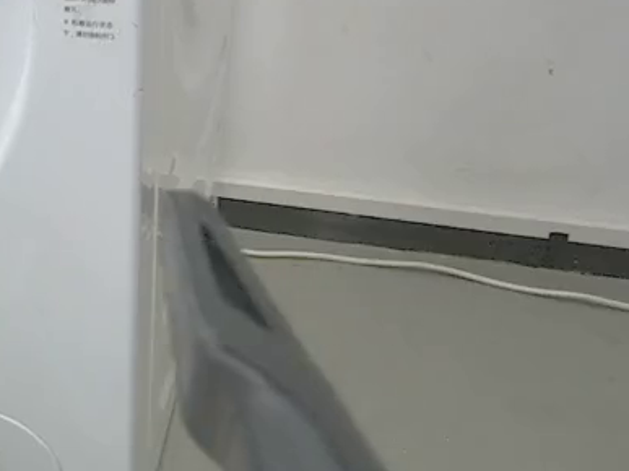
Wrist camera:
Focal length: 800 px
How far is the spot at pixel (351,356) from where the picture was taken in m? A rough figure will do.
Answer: ~0.93 meters
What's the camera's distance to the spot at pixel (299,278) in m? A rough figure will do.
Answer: ~1.04 meters
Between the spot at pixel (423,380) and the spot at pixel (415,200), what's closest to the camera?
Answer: the spot at pixel (423,380)
